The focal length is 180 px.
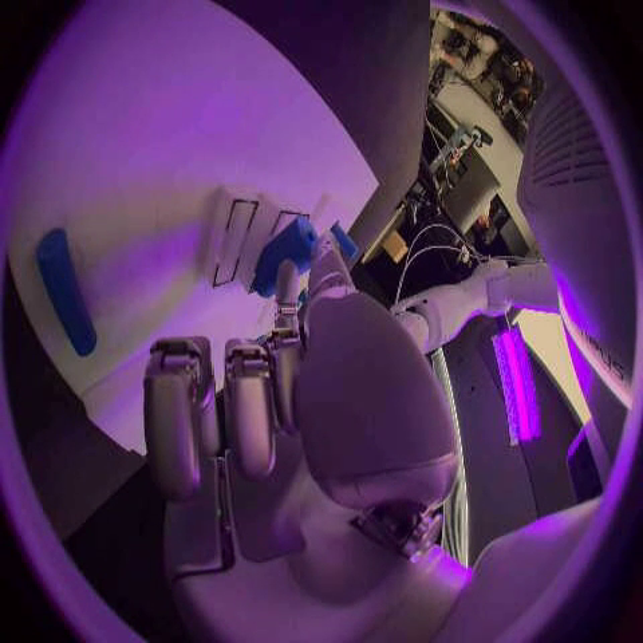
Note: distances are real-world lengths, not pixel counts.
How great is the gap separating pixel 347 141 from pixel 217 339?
0.705ft

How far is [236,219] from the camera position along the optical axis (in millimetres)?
91

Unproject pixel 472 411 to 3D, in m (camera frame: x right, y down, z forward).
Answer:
(2.036, 0.953, 1.716)

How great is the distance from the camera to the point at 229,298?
162mm

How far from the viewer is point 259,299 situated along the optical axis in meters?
0.217

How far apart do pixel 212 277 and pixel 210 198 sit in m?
0.044

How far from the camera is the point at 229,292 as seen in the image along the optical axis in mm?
157

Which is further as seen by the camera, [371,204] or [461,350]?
[461,350]

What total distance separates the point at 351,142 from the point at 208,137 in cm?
13.6

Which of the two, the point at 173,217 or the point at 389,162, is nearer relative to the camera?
the point at 173,217

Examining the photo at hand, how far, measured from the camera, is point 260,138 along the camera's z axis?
0.078 meters

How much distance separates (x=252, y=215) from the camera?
99mm

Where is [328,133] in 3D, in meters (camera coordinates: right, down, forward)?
(0.010, -0.117, 0.111)

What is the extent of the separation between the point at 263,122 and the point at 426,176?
74.7 cm

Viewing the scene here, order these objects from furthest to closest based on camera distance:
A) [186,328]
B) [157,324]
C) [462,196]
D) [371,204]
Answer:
[462,196] > [371,204] > [186,328] > [157,324]

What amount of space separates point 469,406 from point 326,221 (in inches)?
110.01

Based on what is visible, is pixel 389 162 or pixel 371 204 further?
pixel 371 204

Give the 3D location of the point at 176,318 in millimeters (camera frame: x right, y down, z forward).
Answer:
(-107, -2, 113)

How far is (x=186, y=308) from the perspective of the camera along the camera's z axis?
0.118 metres

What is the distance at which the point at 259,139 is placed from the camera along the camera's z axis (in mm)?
78

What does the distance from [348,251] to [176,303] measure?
19.7 cm

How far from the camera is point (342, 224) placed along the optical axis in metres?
0.263

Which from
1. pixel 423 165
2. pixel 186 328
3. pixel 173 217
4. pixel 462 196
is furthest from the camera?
pixel 462 196
